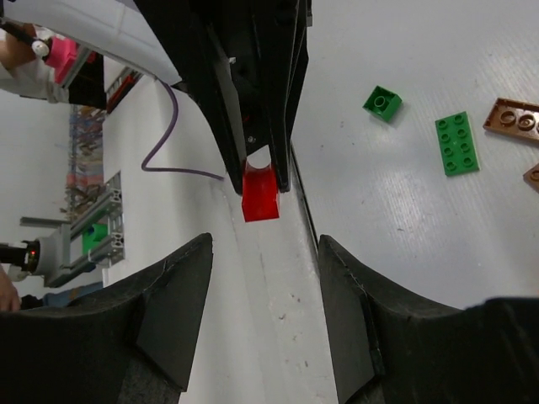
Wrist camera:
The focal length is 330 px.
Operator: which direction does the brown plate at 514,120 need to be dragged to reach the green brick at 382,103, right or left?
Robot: left
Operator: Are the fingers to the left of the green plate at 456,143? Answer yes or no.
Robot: yes
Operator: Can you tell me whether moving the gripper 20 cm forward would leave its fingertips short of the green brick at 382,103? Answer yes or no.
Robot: yes
